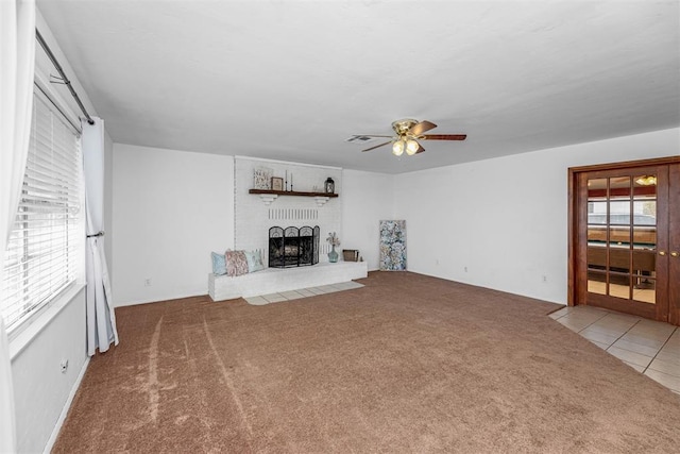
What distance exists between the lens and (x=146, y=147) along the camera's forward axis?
455cm

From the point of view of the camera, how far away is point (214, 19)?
164 centimetres

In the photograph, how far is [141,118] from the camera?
326 centimetres

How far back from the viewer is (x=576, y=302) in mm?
4508

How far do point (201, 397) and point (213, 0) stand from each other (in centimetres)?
253

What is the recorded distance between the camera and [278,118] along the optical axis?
10.7ft

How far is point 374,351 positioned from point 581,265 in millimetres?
3692

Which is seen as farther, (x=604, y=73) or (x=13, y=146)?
(x=604, y=73)

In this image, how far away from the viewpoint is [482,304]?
4520 millimetres

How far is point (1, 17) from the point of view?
110 centimetres

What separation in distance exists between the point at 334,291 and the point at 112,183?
375 cm

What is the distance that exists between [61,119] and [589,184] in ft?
20.0

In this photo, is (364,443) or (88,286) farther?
(88,286)

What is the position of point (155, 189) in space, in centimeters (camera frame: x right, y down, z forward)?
(-287, -58, 463)

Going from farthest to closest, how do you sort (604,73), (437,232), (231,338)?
(437,232), (231,338), (604,73)

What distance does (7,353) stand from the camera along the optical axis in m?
1.11

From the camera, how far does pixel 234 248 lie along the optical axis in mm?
5289

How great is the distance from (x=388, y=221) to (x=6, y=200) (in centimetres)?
653

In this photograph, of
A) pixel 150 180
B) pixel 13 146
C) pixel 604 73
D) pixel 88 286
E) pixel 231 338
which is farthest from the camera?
pixel 150 180

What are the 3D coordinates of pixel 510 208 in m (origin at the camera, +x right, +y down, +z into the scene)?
(2.96, -0.31, 5.18)

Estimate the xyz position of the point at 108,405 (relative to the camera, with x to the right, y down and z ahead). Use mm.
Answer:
(-1639, 1266, 2113)

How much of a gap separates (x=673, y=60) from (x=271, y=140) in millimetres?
3947
